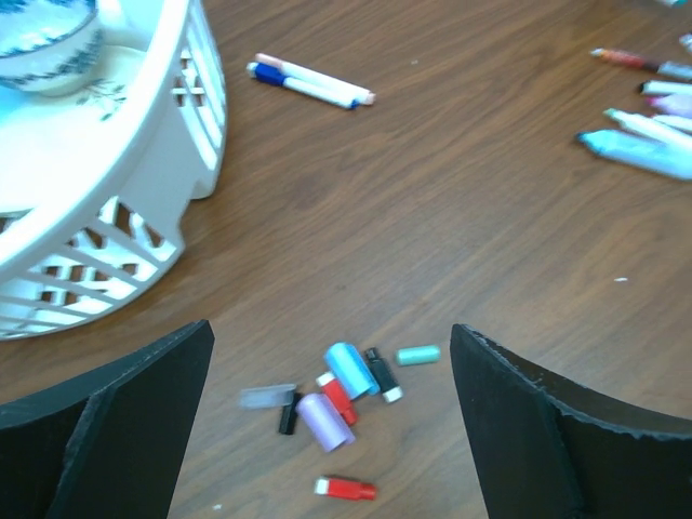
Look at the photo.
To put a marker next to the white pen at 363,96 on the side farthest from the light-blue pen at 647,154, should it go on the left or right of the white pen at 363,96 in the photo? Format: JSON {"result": "left"}
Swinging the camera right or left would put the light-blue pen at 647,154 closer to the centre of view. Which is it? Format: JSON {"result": "right"}
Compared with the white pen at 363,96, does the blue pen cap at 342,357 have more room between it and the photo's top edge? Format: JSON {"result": "yes"}
